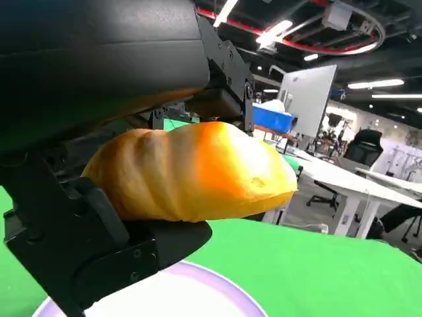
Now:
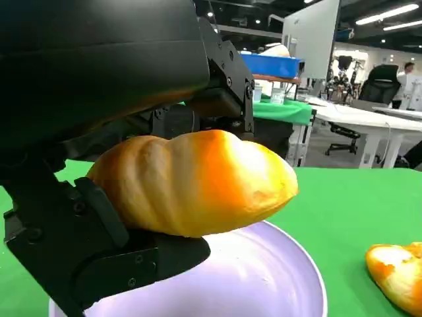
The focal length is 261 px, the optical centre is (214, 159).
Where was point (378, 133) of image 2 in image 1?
[358, 196]
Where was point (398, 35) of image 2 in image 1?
[384, 103]
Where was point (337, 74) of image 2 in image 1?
[326, 130]
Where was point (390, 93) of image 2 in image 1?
[373, 156]
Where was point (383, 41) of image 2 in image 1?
[371, 106]
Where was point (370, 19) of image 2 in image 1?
[361, 85]
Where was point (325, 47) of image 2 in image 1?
[318, 107]
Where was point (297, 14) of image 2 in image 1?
[296, 73]
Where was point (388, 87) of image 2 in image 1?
[371, 150]
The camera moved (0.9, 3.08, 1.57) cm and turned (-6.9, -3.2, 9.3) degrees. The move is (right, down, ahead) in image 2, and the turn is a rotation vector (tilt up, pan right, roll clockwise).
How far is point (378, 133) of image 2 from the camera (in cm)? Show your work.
Match in image 1: (358, 196)
Lens distortion: small
With the camera's turn undone = (358, 196) rotated by (6.9, 3.2, -9.3) degrees = (379, 140)
Shift in y = 140 − 133 = 7 px, too small to triangulate
Estimated depth ≈ 105.2 cm
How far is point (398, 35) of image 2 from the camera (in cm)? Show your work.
Match in image 1: (384, 103)
Lens distortion: small
With the camera's turn undone = (384, 103) rotated by (6.9, 3.2, -9.3) degrees = (398, 36)
Shift in y = 36 − 35 = 1 px, too small to triangulate
Estimated depth ≈ 487.5 cm
